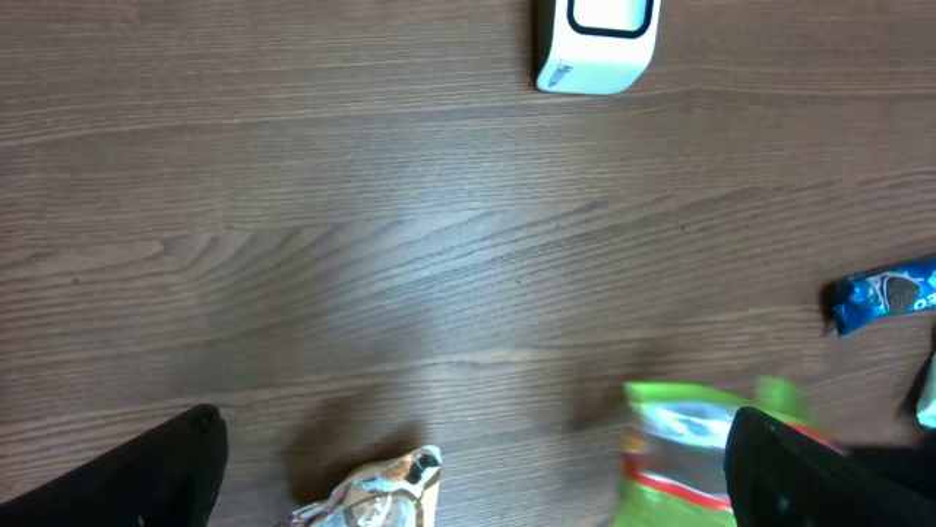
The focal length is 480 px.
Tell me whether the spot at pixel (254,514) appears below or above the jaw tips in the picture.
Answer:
below
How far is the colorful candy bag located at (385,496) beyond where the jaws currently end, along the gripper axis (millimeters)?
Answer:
162
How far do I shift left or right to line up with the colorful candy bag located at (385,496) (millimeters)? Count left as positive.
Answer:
61
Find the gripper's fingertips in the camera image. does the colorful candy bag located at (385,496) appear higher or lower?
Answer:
lower
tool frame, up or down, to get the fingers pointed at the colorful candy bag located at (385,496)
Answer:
down
